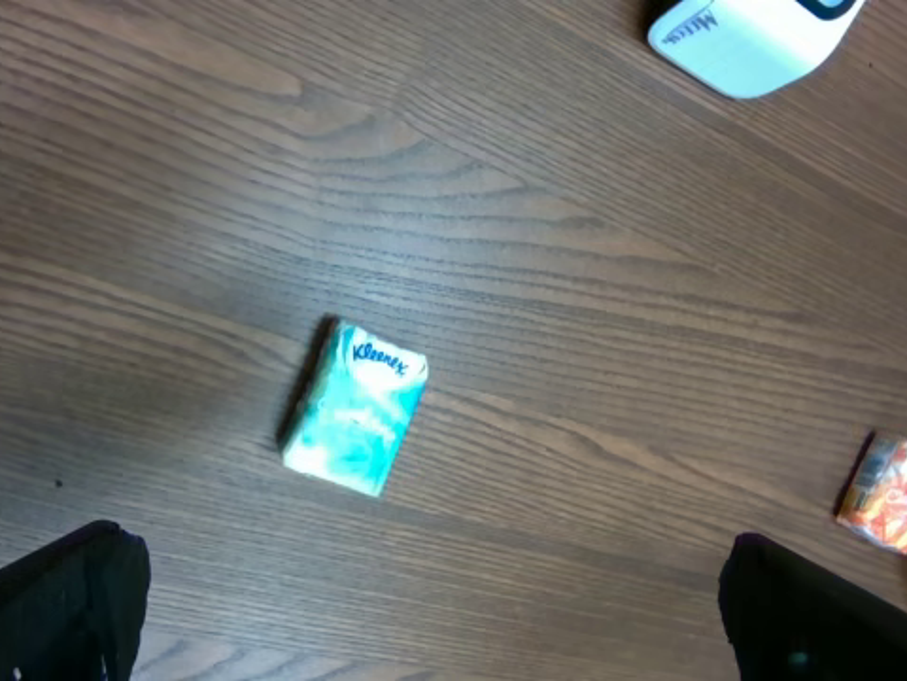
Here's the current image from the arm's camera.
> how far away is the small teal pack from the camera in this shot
296 mm.
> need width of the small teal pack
51 mm.
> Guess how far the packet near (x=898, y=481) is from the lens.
438 mm.
